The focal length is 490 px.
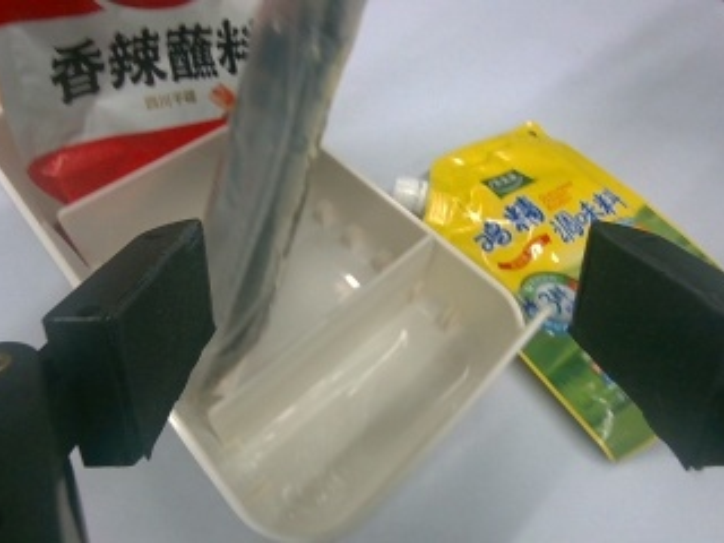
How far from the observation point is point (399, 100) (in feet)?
1.25

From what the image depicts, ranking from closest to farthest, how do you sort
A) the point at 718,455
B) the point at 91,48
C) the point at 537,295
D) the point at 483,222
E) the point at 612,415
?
the point at 718,455 < the point at 91,48 < the point at 612,415 < the point at 537,295 < the point at 483,222

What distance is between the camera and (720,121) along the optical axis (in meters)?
0.39

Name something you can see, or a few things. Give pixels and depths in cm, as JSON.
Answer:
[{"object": "tray", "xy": [471, 340], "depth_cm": 25.0}]

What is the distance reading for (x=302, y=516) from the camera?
0.677 ft

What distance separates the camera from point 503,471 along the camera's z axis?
0.754ft

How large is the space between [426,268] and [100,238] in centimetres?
16.7

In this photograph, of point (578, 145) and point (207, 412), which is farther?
point (578, 145)

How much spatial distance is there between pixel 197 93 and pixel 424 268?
147 millimetres

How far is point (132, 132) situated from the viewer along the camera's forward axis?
0.24m

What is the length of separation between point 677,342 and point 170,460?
0.22 meters

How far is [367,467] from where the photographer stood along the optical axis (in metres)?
0.22

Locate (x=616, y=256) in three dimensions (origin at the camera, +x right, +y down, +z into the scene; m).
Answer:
(0.047, -0.003, 0.090)

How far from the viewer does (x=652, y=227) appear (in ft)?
0.99

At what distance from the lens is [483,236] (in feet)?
0.94

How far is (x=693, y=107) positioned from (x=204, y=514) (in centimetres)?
45.5

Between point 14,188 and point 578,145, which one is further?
point 578,145

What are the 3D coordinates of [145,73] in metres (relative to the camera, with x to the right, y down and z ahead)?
(-0.103, -0.094, 0.233)
